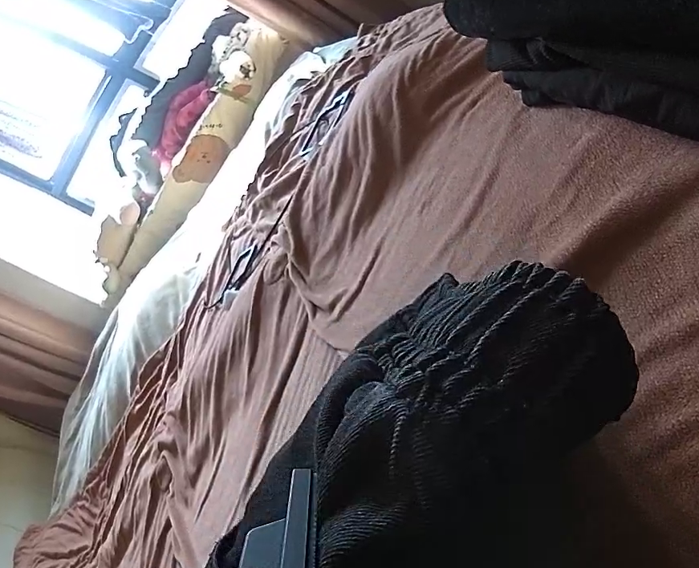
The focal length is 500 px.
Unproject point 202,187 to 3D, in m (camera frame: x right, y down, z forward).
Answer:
(-0.481, -0.333, 1.626)

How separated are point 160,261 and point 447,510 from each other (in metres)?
1.396

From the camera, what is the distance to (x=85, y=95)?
2173 mm

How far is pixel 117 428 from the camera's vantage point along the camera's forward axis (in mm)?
1068

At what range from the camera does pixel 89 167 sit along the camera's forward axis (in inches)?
90.25

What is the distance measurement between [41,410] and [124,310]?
69.0cm

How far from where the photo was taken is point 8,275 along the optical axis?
155.9 cm

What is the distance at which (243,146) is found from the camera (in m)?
1.389

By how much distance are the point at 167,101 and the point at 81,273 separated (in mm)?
745

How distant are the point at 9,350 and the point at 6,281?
25.4cm

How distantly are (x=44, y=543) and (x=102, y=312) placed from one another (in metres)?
0.904

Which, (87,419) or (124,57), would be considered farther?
(124,57)

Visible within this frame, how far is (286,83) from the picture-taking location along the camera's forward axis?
133.0 cm

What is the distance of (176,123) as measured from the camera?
1.673m

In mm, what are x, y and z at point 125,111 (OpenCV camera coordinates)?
(-1069, -887, 2222)

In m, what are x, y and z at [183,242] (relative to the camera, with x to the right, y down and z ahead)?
(-0.454, -0.123, 1.347)

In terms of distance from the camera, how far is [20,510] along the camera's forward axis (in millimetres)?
1339

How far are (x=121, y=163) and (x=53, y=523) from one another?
1.285 meters

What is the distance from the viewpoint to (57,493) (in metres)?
1.213
